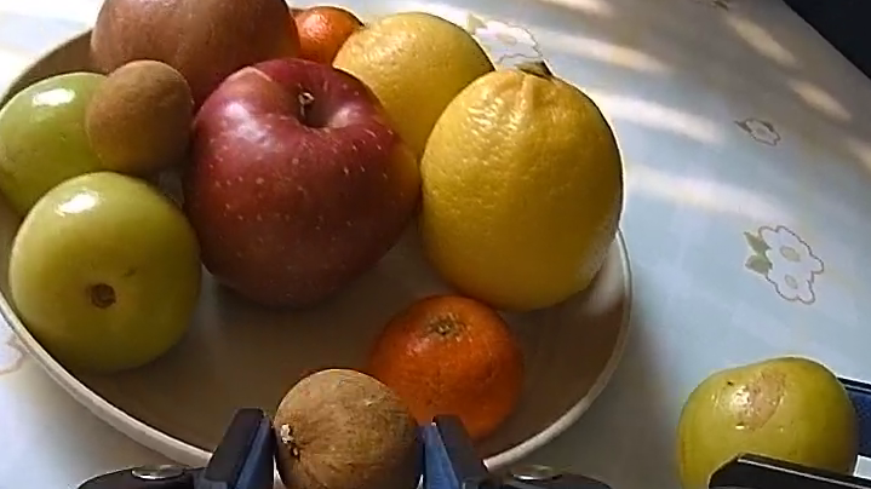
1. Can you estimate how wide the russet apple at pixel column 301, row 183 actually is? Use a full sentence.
The true width of the russet apple at pixel column 301, row 183 is 2.2 inches.
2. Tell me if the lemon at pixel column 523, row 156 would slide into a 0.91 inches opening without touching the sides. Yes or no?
No
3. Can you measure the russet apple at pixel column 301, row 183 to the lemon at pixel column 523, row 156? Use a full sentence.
In the real scene, the russet apple at pixel column 301, row 183 and the lemon at pixel column 523, row 156 are separated by 2.1 inches, point to point.
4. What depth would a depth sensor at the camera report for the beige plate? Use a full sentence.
The estimated depth of the beige plate from the camera is 9.5 inches.
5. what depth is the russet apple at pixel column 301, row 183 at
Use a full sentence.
In this image, the depth of the russet apple at pixel column 301, row 183 is roughly 8.3 inches.
